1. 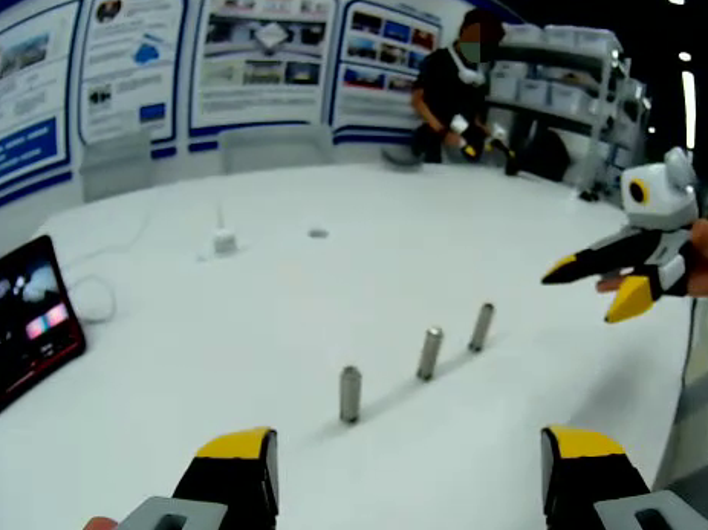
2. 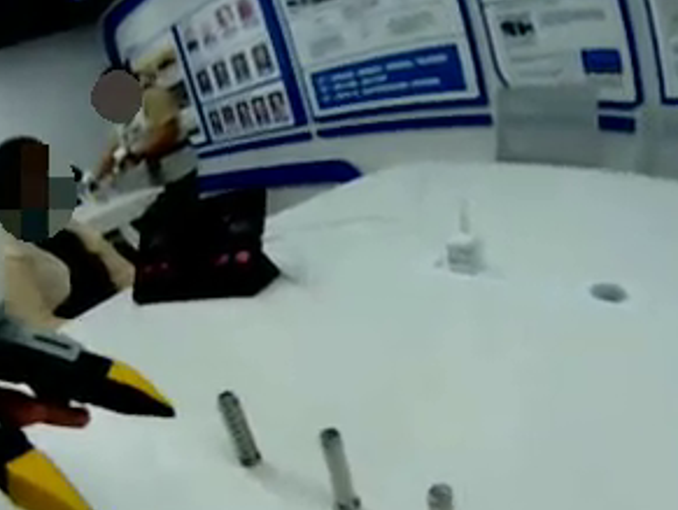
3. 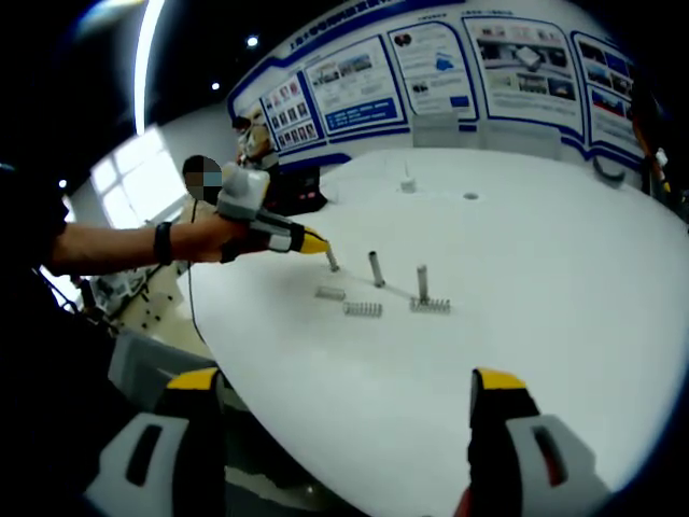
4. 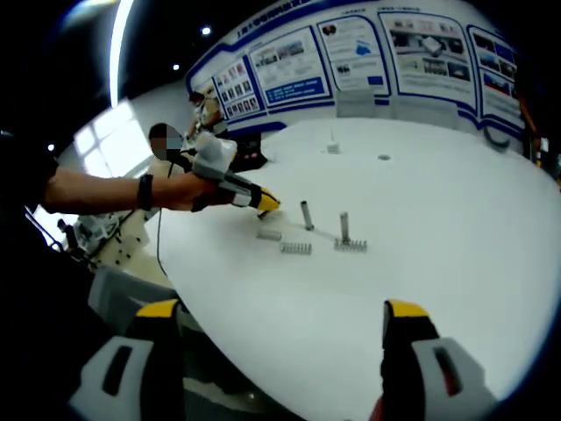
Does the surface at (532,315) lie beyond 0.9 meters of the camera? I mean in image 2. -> no
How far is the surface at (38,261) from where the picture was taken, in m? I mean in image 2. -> 0.971 meters
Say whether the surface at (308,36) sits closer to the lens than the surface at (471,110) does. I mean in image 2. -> no
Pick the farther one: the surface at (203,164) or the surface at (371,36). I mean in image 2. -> the surface at (203,164)
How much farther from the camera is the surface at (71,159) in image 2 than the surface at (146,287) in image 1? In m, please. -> 3.573 meters
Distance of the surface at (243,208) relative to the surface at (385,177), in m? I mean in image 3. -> 0.580 meters
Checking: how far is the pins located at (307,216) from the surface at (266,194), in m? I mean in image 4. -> 0.101 meters
